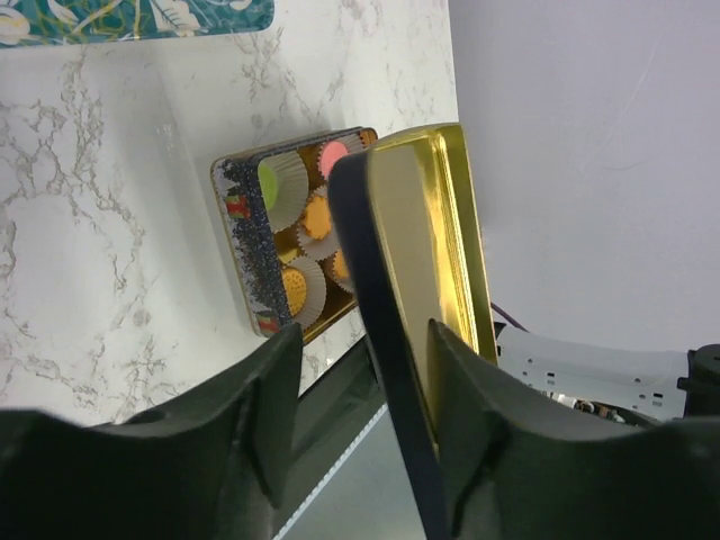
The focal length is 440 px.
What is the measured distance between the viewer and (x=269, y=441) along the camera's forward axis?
3.85 inches

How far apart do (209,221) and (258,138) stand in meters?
0.09

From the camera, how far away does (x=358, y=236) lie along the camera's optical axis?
122 millimetres

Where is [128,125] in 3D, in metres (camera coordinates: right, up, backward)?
(-0.164, 0.101, -0.302)

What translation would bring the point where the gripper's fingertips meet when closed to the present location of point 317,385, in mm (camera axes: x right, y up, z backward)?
(-53, -110, -350)

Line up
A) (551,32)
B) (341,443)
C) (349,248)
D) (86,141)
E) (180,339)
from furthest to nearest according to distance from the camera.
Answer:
(551,32)
(341,443)
(180,339)
(86,141)
(349,248)

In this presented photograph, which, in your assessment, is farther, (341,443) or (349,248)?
(341,443)

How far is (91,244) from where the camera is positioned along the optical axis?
291 millimetres

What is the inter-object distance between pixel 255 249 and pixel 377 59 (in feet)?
1.02

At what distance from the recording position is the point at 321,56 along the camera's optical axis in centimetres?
45.0

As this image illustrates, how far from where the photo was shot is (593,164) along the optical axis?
70.1 cm

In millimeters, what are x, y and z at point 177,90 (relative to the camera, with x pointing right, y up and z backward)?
(-142, 136, -328)

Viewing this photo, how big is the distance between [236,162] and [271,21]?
0.13m

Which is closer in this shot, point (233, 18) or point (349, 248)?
point (349, 248)

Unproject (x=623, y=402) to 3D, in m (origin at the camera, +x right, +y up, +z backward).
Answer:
(0.271, -0.138, -0.460)

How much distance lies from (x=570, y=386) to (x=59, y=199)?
0.50 meters

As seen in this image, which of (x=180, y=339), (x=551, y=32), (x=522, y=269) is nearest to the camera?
(x=180, y=339)

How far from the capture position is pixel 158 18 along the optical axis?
30.6cm

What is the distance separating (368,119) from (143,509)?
521 mm

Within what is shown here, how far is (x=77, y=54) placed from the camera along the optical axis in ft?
0.89

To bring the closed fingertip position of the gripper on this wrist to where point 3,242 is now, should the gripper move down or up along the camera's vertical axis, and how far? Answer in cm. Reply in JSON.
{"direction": "up", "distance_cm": 3.5}

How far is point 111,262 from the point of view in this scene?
0.30m

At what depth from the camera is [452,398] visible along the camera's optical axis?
102mm

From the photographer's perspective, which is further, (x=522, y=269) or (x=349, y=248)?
(x=522, y=269)

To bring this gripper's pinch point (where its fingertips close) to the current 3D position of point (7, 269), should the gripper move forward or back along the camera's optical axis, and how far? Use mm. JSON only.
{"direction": "forward", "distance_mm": 105}

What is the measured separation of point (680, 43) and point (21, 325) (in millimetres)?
778

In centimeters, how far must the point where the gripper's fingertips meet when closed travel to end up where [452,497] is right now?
6.2
